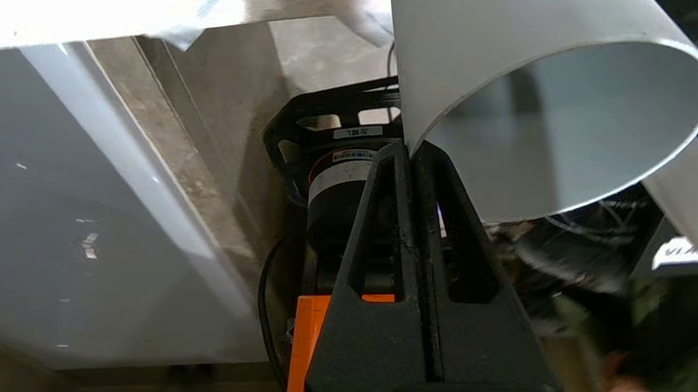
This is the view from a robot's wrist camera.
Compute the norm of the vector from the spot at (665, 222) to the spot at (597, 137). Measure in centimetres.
Approximately 34.2 centimetres
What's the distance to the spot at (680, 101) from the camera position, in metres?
Approximately 0.125 metres
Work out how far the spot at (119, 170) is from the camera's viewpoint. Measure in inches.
Approximately 24.6 inches
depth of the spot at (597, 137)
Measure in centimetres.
Approximately 15.6 centimetres
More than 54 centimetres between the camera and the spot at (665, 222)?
No
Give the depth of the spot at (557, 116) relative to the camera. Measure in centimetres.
Approximately 16.8 centimetres
